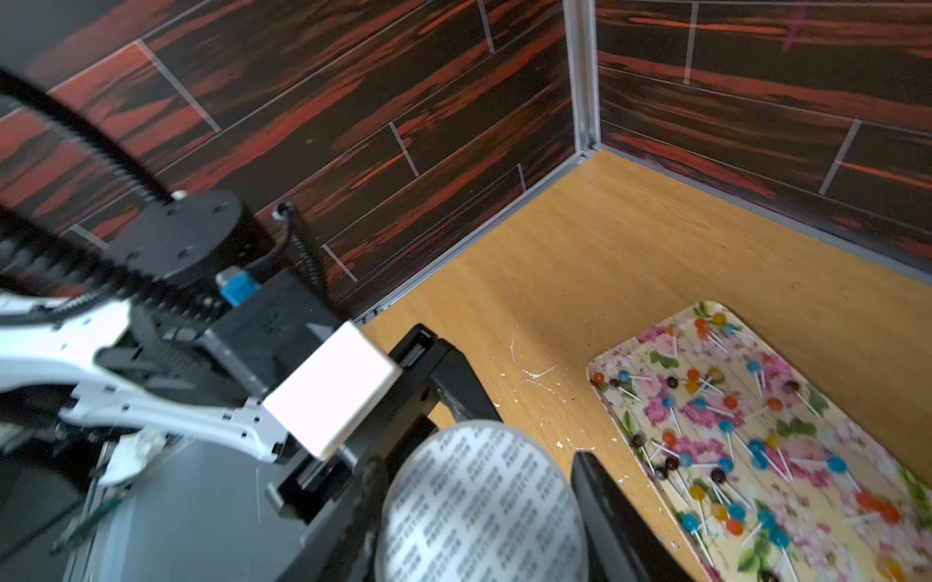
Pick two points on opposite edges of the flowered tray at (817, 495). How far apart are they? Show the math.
Actual span ≈ 21.4 cm
Opposite edges: (675, 517), (843, 412)
Apparent span = √((843 − 675)² + (517 − 412)²) = 198 px
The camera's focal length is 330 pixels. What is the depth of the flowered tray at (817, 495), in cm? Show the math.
Distance = focal length × actual span ÷ apparent span = 330 × 21.4 ÷ 198 = 35.7 cm
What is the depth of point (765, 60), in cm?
43.8
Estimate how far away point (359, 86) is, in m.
0.533
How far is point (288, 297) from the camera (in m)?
0.102
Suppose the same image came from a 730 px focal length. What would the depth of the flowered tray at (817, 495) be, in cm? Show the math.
Distance = focal length × actual span ÷ apparent span = 730 × 21.4 ÷ 198 = 78.9 cm
